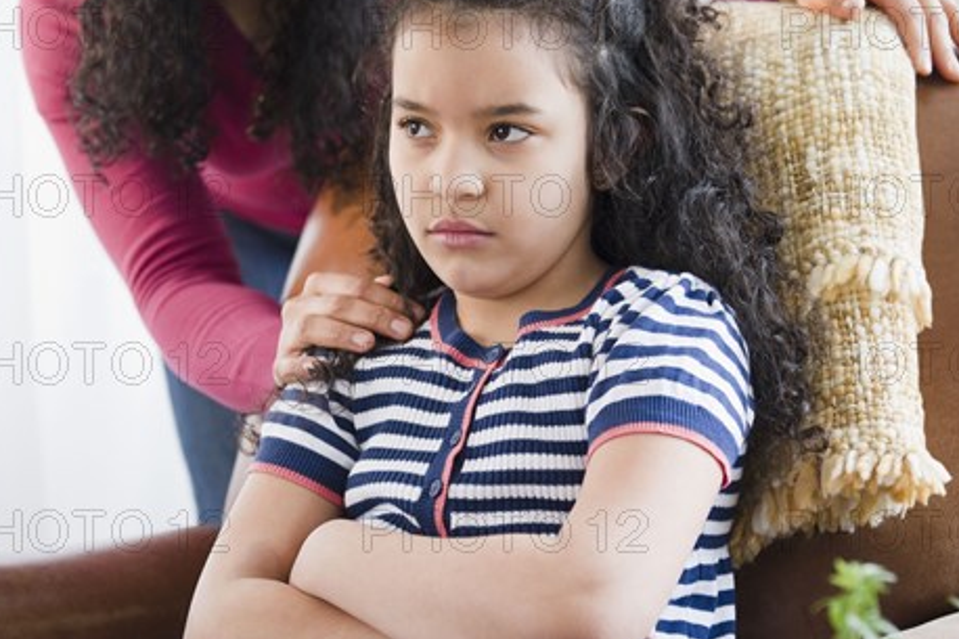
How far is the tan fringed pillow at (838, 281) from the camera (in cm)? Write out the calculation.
Edge pixels: (820, 15), (841, 533)
Physical size ≈ 31.8 cm
Apparent size = √((841 - 820)² + (533 - 15)²) = 518 px
Focal length ≈ 2670 px
Distance from the camera = focal length × physical size / apparent size = 2670 × 31.8 / 518 = 163.9 cm
